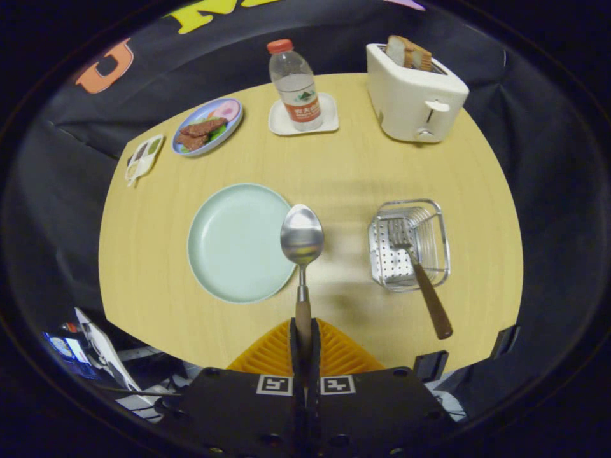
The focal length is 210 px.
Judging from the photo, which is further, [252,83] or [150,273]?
[252,83]

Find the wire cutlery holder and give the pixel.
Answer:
[389,264]

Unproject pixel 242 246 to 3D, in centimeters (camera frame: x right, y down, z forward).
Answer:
(-10.2, 3.2, 32.0)

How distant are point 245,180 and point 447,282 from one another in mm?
393

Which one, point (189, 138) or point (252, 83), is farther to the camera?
point (252, 83)

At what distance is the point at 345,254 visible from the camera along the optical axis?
0.949 feet

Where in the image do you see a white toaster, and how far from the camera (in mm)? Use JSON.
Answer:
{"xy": [412, 95], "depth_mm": 181}

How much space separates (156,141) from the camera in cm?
43.9

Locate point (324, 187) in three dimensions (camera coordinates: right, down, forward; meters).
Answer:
(0.031, -0.075, 0.322)

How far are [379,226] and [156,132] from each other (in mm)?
757

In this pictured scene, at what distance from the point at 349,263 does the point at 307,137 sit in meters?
0.272

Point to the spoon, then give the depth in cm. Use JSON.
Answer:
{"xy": [301, 242], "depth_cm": 17.4}

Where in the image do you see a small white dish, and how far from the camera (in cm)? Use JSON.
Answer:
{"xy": [144, 158], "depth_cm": 43.1}

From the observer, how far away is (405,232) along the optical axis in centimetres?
26.8

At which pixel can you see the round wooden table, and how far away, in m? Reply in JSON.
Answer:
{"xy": [340, 172], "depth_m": 0.323}

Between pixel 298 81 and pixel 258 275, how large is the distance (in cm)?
33.7

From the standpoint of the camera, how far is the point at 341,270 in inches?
11.18

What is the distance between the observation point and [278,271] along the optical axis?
0.295 metres

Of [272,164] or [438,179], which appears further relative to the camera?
[272,164]

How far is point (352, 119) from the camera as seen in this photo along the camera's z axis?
0.342m

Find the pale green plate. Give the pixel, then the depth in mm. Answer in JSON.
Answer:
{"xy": [234, 245], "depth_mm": 323}

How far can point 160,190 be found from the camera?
404 millimetres

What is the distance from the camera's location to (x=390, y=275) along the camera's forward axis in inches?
10.28
